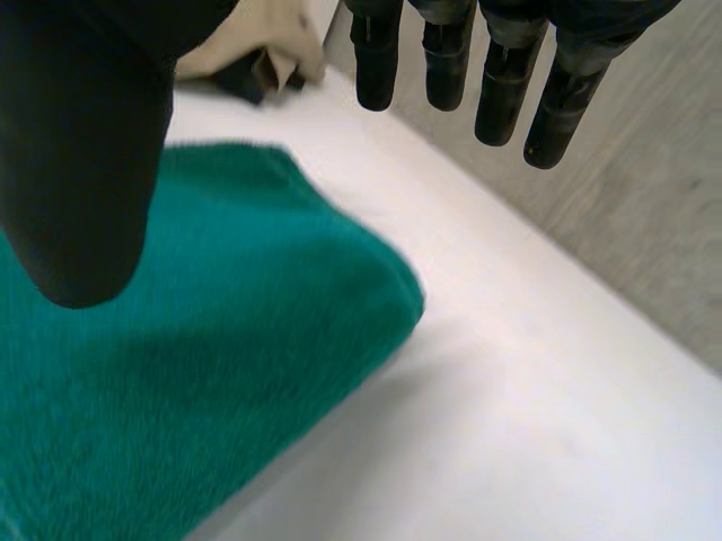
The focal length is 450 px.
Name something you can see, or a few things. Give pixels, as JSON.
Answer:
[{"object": "towel", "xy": [193, 373]}]

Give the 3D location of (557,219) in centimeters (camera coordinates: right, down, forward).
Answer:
(27.4, -6.5, 60.5)

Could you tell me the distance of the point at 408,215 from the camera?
44.7 cm

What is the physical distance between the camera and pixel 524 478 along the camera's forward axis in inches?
9.28

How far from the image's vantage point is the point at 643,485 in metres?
0.28

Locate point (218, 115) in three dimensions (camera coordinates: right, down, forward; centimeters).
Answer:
(-13.8, -15.0, 43.9)

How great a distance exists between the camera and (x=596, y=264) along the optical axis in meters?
0.58

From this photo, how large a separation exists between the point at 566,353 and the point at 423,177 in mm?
289

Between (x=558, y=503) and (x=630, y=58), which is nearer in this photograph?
(x=558, y=503)

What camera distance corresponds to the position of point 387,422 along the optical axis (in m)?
0.23

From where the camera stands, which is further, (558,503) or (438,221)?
(438,221)

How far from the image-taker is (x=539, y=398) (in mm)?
299

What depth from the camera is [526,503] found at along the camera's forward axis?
8.80 inches

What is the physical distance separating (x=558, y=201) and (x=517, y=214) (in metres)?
0.06

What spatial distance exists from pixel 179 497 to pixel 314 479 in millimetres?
56

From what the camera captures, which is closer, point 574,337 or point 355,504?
point 355,504

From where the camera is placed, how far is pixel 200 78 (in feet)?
1.54

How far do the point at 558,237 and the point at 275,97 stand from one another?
0.42 m
